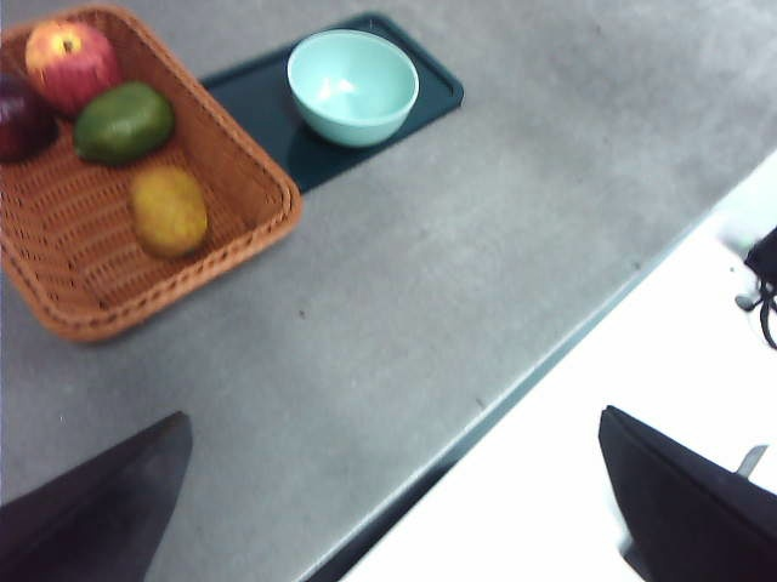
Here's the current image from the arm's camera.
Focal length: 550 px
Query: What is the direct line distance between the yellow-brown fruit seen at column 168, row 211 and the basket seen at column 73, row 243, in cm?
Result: 9.0 cm
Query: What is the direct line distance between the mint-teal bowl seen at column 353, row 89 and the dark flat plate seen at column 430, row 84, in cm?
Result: 9.1 cm
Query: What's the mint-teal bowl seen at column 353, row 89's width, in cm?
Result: 12.3 cm
